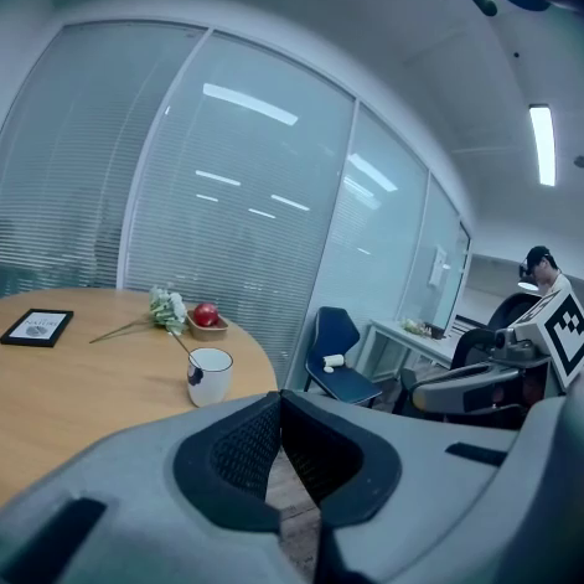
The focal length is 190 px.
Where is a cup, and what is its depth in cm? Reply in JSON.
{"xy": [207, 377], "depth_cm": 27.5}
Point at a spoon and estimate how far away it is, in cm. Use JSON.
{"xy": [177, 342], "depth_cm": 48.7}
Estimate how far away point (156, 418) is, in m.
0.25
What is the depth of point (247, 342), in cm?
60.9
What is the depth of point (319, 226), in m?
1.09
